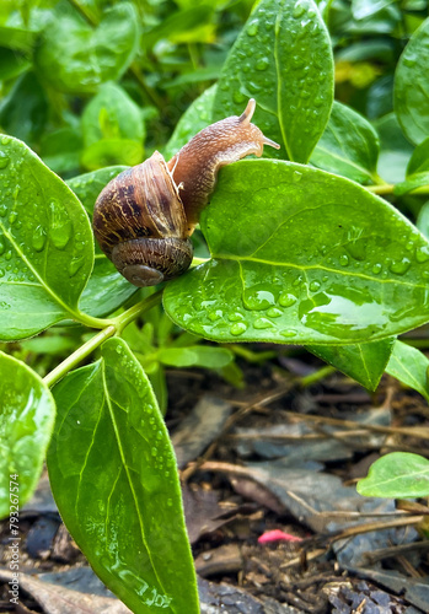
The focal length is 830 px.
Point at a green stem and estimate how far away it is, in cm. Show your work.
Position in the image: (101, 337)
Edge pixels: (44, 381), (161, 290)
Apparent size = sqrt((161 - 44)^2 + (381 - 290)^2) = 148 px
Actual size: about 3.7 cm
Depth = focal length * actual size / apparent size = 830 * 3.7 / 148 = 20.8 cm
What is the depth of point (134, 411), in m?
0.19
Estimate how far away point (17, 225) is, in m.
0.20
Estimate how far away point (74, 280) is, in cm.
20.6
